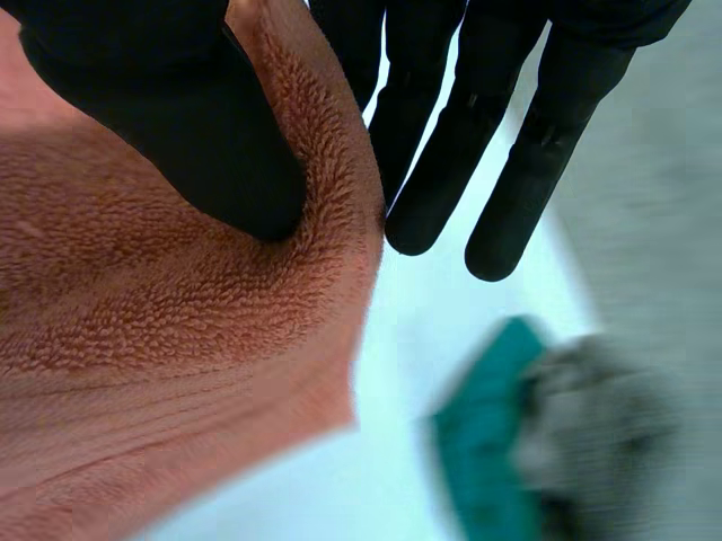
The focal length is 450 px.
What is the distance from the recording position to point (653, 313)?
566mm

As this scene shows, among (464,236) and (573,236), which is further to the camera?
(573,236)

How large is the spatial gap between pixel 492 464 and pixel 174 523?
0.185 metres

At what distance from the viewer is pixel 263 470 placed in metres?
0.232

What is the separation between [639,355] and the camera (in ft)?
1.934

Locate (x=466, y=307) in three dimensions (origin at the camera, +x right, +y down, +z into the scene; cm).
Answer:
(10.3, 3.8, 42.1)

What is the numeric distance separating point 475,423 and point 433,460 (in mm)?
62

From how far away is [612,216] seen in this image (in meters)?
0.565

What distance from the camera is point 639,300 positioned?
57.2 centimetres

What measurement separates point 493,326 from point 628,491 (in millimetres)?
215

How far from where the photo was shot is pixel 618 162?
0.545 metres

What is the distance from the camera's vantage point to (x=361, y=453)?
0.923 ft

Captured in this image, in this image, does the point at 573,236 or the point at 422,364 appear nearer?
the point at 422,364

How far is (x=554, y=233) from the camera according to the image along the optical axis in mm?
615

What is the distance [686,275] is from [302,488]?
528 mm

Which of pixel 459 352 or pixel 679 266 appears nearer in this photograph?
pixel 459 352

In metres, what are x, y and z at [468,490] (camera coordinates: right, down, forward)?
(0.070, 0.141, 0.277)
